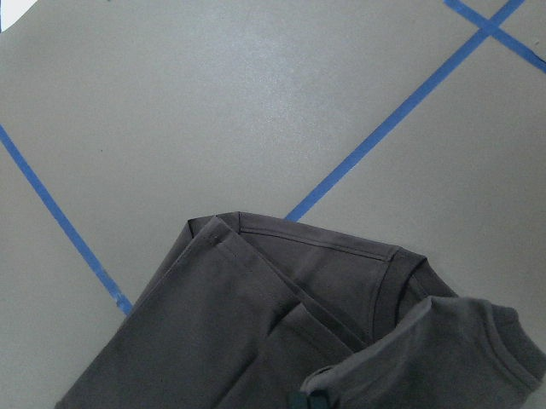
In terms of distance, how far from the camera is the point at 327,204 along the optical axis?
33.3cm

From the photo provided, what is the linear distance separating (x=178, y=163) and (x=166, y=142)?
2.5 centimetres

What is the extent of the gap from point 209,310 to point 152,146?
0.17 m

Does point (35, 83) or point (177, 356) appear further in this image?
point (35, 83)

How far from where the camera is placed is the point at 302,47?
0.37 m

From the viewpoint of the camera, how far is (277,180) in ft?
1.14

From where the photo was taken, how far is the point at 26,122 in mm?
422

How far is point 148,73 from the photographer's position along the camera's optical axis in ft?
1.32

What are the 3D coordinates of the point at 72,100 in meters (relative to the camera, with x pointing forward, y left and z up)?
(0.414, 0.212, 0.109)

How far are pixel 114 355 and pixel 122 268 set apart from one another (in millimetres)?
75

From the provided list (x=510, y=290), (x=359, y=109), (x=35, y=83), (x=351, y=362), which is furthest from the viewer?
(x=35, y=83)

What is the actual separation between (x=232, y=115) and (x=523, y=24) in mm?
261

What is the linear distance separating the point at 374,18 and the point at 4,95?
1.317 ft

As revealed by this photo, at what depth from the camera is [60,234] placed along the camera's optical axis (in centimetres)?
38.2

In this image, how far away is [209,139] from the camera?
0.37 m

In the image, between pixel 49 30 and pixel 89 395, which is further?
pixel 49 30

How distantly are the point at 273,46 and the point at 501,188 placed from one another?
236 mm

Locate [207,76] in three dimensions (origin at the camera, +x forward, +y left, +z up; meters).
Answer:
(0.386, 0.065, 0.124)

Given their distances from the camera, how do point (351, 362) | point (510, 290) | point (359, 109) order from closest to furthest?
point (351, 362)
point (510, 290)
point (359, 109)

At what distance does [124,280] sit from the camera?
14.08 inches

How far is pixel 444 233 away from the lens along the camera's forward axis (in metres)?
0.31

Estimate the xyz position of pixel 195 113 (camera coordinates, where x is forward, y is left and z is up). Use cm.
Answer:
(37.9, 7.5, 8.6)

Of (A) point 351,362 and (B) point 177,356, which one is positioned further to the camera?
(B) point 177,356
